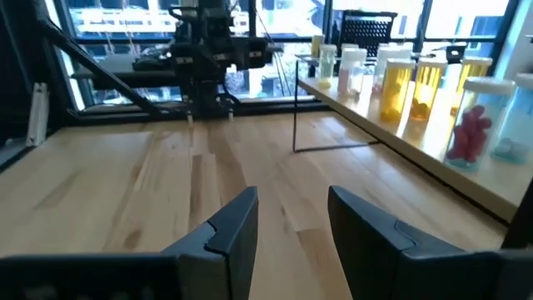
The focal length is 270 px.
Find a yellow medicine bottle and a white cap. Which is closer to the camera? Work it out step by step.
Yellow medicine bottle: pixel (400, 66), depth ~ 25.5 cm
White cap: pixel (480, 84), depth ~ 16.8 cm
Compare the depths: 16.8 < 25.5
Closer to the camera: white cap
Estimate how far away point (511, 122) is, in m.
0.197
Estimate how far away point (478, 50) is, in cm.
396.0
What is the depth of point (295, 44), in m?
3.522
